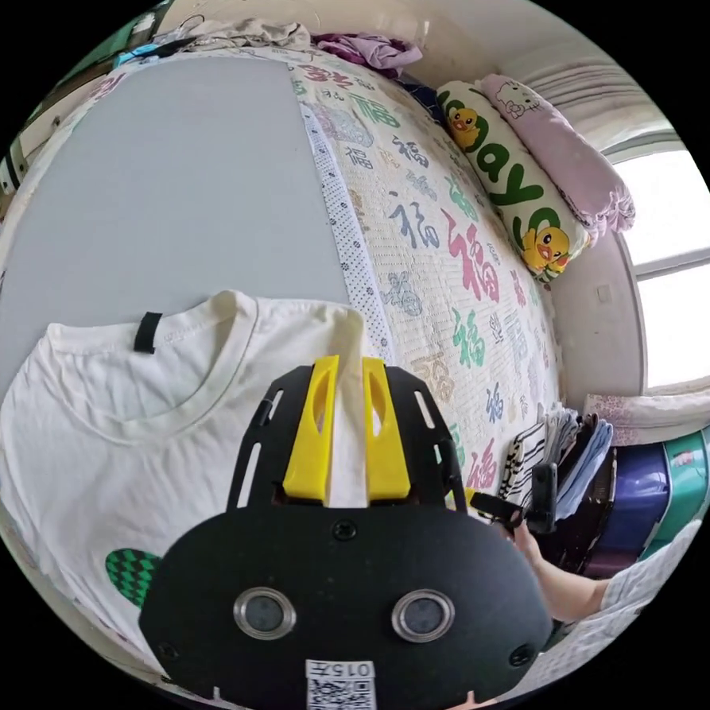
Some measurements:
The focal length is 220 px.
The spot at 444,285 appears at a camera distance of 34.8 centimeters.
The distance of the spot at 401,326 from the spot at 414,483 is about 23.9 centimeters.
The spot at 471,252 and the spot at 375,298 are 33.5 centimeters apart.
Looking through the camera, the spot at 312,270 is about 22.2 centimeters away.
